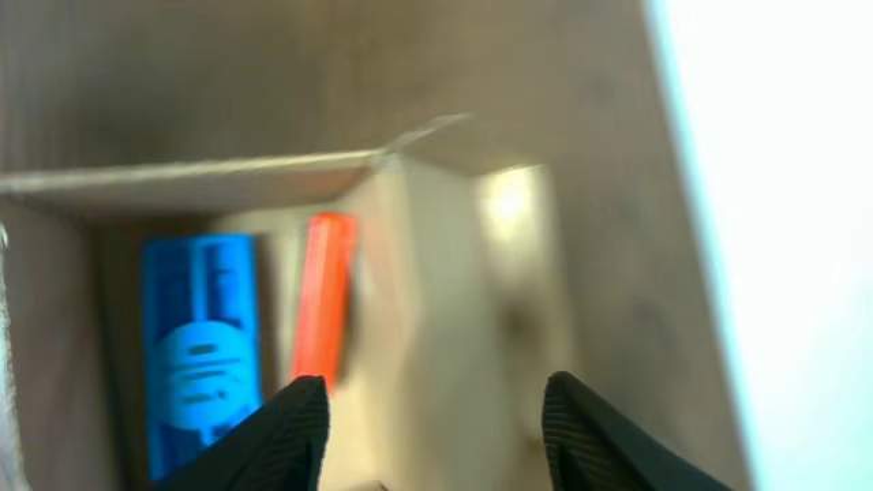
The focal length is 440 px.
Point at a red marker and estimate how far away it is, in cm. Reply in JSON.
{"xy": [319, 315], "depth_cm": 24.6}
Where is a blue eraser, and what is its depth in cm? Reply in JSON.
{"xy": [198, 268], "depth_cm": 23.5}
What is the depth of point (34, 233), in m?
0.169
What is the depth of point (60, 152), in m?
0.233
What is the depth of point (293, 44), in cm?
28.8
